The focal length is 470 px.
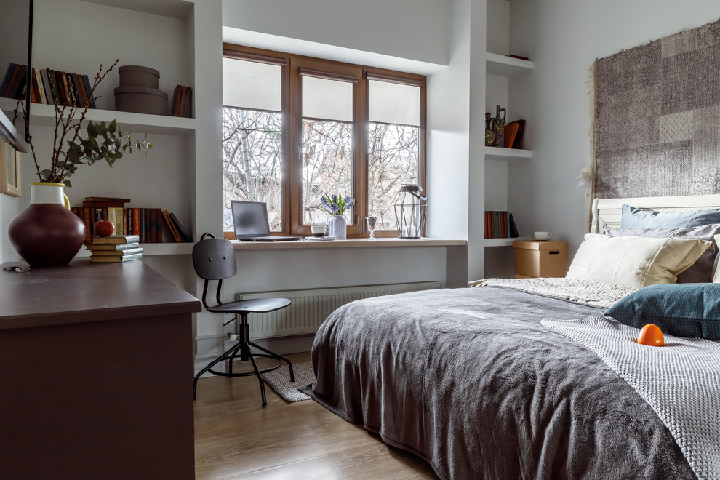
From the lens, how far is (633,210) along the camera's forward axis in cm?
302

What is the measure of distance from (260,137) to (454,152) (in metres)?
1.57

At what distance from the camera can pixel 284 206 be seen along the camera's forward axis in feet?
12.0

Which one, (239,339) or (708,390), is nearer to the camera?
(708,390)

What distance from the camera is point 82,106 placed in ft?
9.06

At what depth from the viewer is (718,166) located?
2867mm

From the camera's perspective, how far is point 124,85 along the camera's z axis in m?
2.89

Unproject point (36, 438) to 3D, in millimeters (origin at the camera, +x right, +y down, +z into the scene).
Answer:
(-486, 298, 708)

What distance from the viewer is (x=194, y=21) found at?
2.91 m

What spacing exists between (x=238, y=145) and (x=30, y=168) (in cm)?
131

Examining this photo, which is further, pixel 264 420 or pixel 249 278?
pixel 249 278

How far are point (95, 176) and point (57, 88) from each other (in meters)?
0.55

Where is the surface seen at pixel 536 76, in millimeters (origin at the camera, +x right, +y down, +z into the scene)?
(1542, -1434, 4121)

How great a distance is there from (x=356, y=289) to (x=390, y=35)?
2031 mm

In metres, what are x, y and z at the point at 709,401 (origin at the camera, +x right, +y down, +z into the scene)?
(0.79, 0.37, 1.07)

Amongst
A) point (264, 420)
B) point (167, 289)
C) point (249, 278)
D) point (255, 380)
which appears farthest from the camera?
point (249, 278)

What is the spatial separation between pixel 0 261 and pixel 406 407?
5.74 feet

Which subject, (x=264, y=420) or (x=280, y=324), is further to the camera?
(x=280, y=324)

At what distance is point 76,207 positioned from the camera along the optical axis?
9.25 ft

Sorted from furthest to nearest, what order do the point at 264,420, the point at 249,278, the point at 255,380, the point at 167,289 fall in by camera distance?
the point at 249,278, the point at 255,380, the point at 264,420, the point at 167,289

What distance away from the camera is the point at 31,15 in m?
1.86

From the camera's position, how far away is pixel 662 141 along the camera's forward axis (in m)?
3.18

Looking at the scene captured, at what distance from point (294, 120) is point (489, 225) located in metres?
1.85
